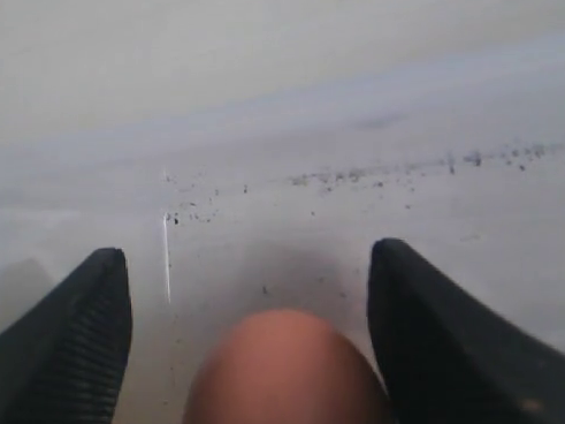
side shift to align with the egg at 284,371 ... 0.2 in right
